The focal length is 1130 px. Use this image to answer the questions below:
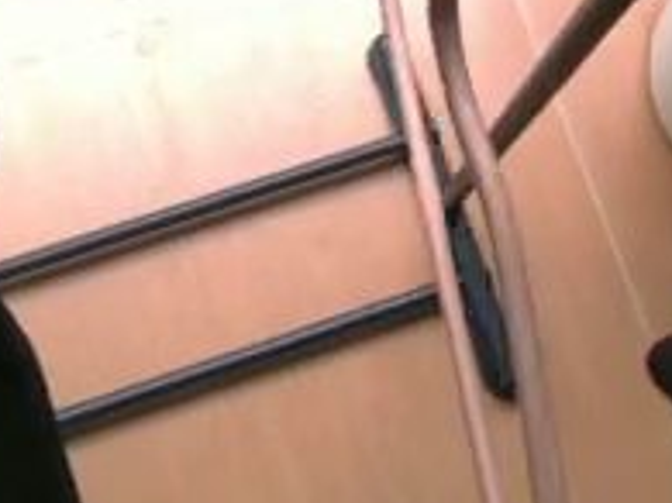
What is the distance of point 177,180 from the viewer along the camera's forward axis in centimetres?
123.1

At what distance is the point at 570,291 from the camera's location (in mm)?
1220

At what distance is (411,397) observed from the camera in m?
1.195

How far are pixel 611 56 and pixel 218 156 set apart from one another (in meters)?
0.458

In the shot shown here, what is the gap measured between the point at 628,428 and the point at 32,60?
2.498 feet

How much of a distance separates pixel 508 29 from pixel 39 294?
1.957ft

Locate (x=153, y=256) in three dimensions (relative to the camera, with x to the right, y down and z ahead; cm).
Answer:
(-19.6, 0.3, 121.9)

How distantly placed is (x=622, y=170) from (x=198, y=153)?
1.535 feet

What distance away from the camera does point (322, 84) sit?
4.115 ft

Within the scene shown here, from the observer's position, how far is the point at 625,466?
3.907 ft

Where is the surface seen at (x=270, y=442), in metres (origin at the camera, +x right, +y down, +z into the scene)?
(-0.067, 0.193, 1.184)

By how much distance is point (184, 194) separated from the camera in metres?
1.229

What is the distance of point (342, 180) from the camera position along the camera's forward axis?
123.6 cm

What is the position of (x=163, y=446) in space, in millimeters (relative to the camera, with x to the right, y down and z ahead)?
(-176, 196, 1181)

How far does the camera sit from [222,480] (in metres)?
1.176

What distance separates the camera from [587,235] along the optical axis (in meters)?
1.229

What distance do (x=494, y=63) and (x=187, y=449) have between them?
1.758 feet

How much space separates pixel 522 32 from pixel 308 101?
0.844 feet
